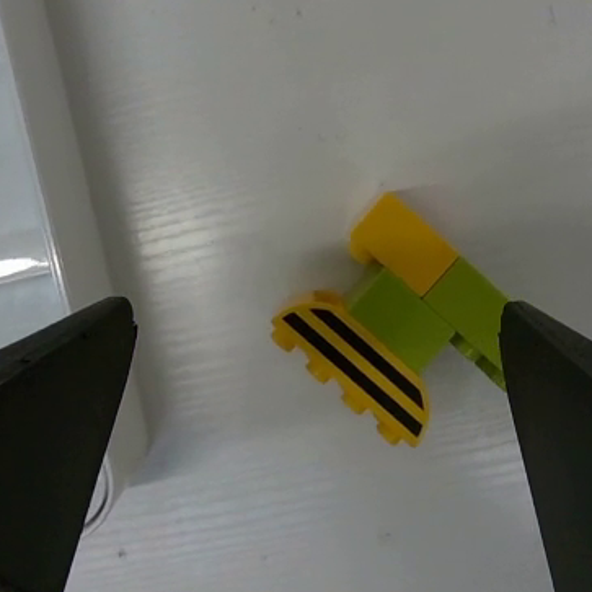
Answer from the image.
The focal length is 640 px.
Taken left-right from the claw, the lime green brick @ <384, 304> is located 2 cm right.
The distance from the camera to the lime green brick @ <384, 304> is 21 cm.
